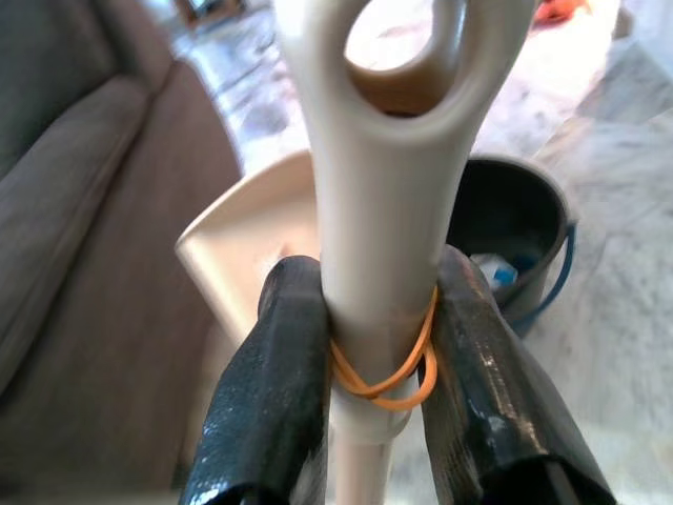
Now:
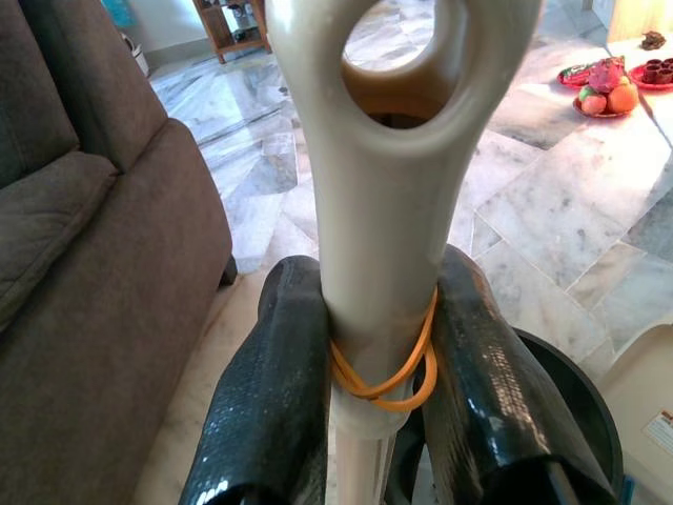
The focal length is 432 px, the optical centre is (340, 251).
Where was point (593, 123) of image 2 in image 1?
[541, 33]
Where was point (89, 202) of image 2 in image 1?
[136, 115]
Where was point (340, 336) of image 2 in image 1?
on the gripper
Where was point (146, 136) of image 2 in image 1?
[165, 69]
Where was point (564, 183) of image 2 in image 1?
[520, 83]
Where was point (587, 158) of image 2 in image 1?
[538, 61]
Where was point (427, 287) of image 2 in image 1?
on the gripper
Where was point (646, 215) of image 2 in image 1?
[589, 95]
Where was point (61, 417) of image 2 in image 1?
[147, 274]
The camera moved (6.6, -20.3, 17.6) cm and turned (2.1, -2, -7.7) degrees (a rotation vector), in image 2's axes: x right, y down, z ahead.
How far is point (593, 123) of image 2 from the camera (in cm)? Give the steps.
Match in image 1: (541, 33)
Lens distortion: small
With the camera's turn undone = (541, 33) rotated by (-2.1, 2, 7.7) degrees = (583, 78)
Disparity in y = 78 - 123 = -45 px
Pixels from centre = 78 - 251 = -173 px
Depth = (focal length * move down - pixels from centre * move ahead) / disparity = (432 * (-20.3) - (-173) * 17.6) / (-45) = (-8769.6 - (-3044.8)) / (-45) = -5724.8 / (-45) = 127.2 cm
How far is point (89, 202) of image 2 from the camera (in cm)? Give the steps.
Match in image 1: (136, 115)
Lens distortion: small
With the camera's turn undone = (136, 115) rotated by (-2.1, 2, 7.7) degrees = (175, 110)
Disparity in y = 110 - 202 = -92 px
Pixels from centre = 110 - 251 = -141 px
Depth = (focal length * move down - pixels from centre * move ahead) / disparity = (432 * (-20.3) - (-141) * 17.6) / (-92) = (-8769.6 - (-2481.6)) / (-92) = -6288 / (-92) = 68.3 cm
